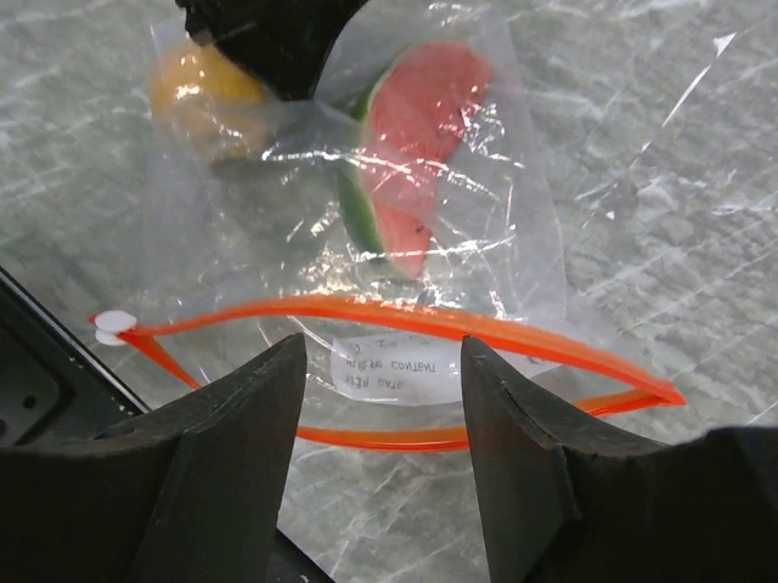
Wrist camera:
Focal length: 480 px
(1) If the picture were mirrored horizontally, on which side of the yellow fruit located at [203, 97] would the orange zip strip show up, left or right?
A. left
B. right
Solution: A.
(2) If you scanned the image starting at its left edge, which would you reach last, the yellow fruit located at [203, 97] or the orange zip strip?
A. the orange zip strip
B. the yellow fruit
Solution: A.
